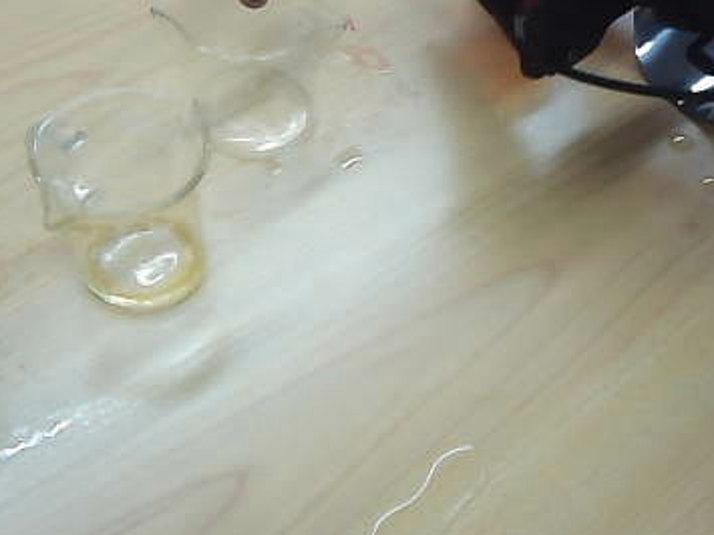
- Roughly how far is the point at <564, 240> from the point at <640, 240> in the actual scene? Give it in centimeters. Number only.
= 3.2
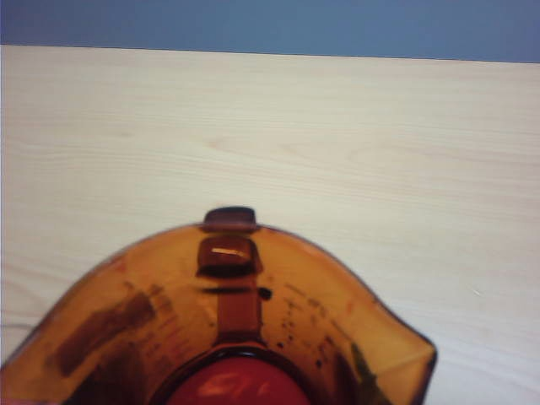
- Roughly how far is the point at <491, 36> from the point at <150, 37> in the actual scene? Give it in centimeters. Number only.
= 41.3
